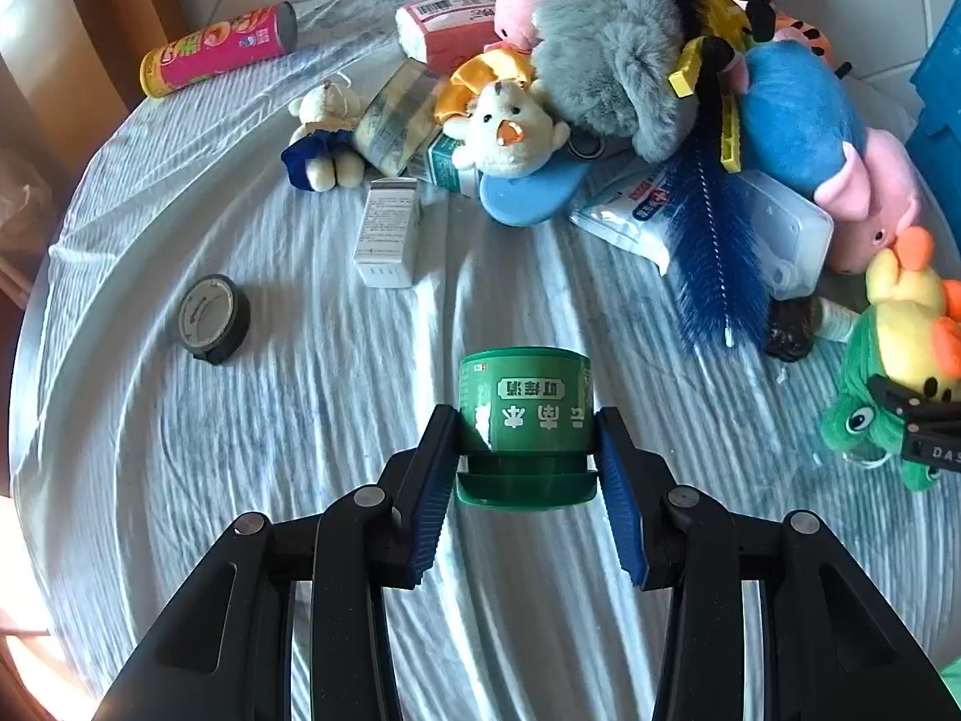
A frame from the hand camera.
Can you confirm whether the green jar at (522, 400) is narrower than 6 centimetres?
yes
If the gripper picked up the green jar at (522, 400), would it bring it closer to the camera or farther from the camera to place it at the grey furry toy at (609, 50)?
farther
I need the image direction: is the green jar at (522, 400) up or down from the grey furry toy at (609, 50) in this shot?
down
Assuming the camera doesn't move, which way should the red can at (260, 34) be pushed sideways so it sits in the horizontal centre of the image?
right
The red can at (260, 34) stays where it is. Does the green jar at (522, 400) need to be moved left or right to reach it?
left
Seen from the wrist camera, is moving the red can at (260, 34) toward the grey furry toy at (609, 50) a move to the right or to the left?
right
